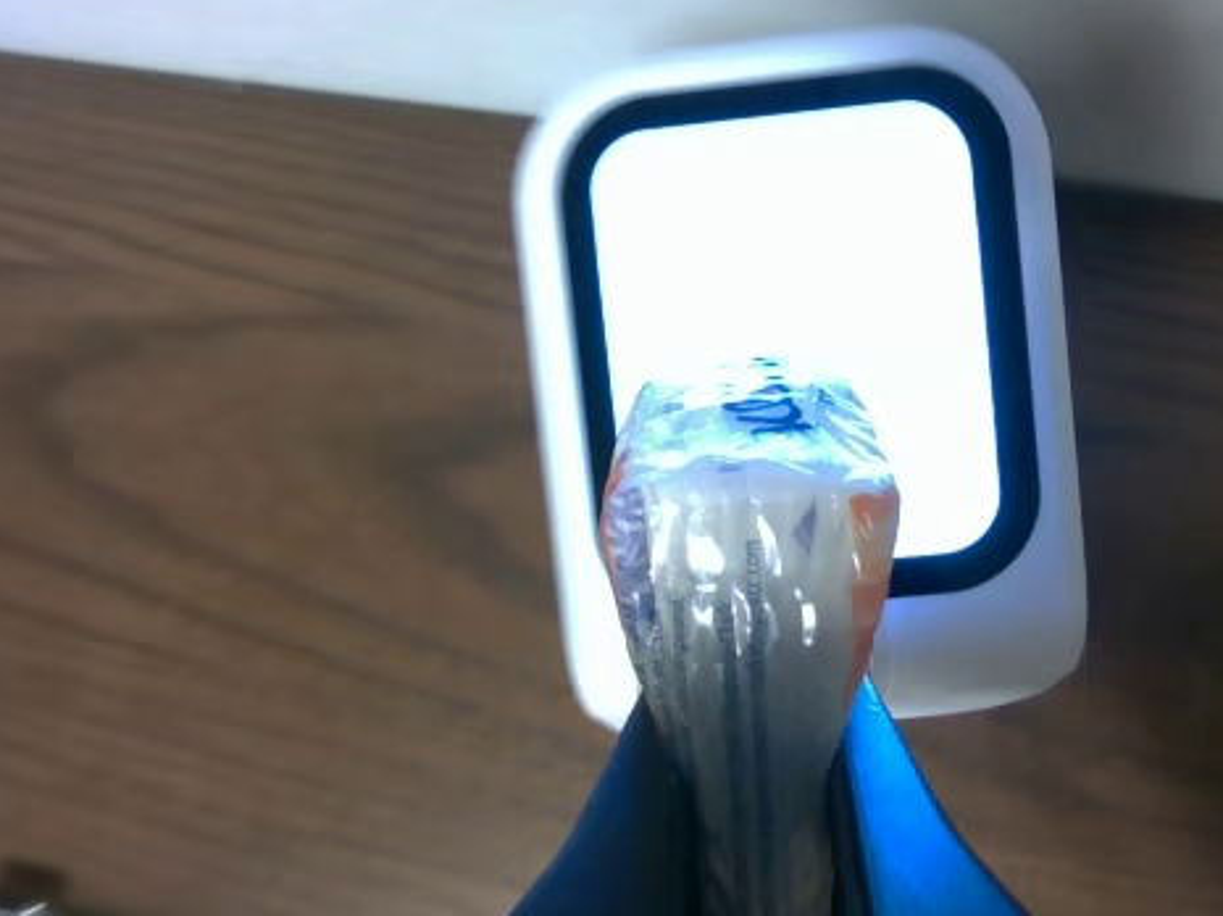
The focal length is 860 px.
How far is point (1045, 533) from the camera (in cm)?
13.8
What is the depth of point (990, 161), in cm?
13.9
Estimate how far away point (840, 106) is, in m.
0.140
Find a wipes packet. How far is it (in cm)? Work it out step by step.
Position in the image: (750, 498)
Edge pixels: (621, 621), (869, 654)
Apparent size = sqrt((869 - 621)^2 + (654 - 621)^2) = 250 px
Real size ≈ 2.1 cm
Distance = focal length * real size / apparent size = 860 * 2.1 / 250 = 7.2 cm
